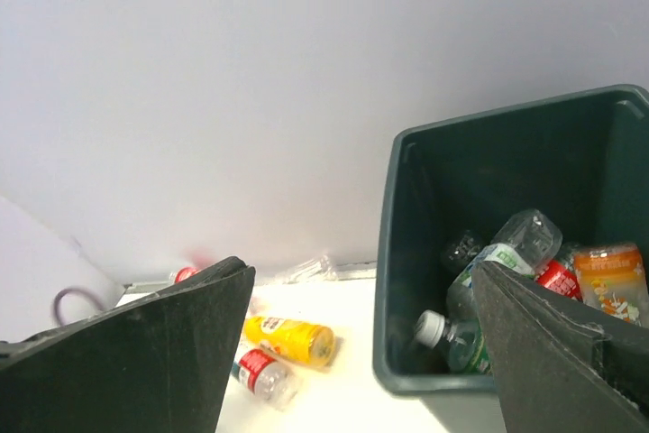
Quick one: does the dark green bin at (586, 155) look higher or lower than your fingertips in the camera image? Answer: Higher
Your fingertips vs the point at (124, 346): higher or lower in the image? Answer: Higher
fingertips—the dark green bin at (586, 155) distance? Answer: About 41.6 centimeters
